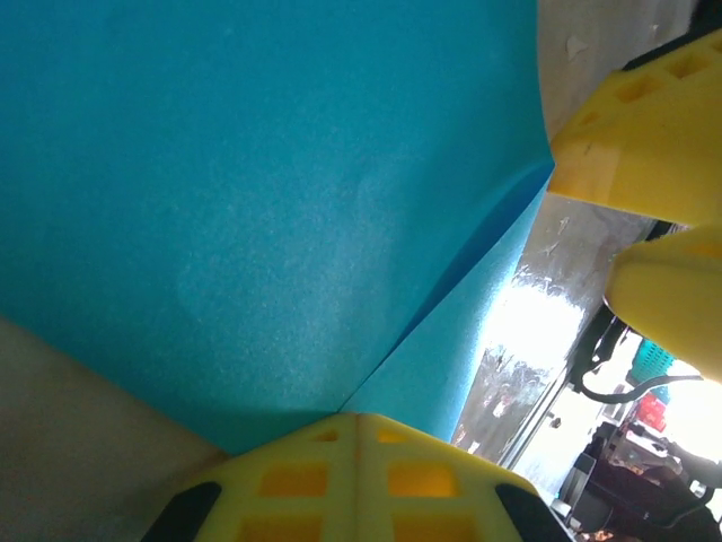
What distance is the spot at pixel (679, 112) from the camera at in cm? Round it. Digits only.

11

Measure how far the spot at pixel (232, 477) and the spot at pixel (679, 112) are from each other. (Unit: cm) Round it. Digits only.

13

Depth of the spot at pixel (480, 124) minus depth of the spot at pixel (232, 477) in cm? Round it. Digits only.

3

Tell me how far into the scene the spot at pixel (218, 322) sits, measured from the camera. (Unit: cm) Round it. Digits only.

6

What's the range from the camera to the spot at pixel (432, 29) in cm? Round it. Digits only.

7

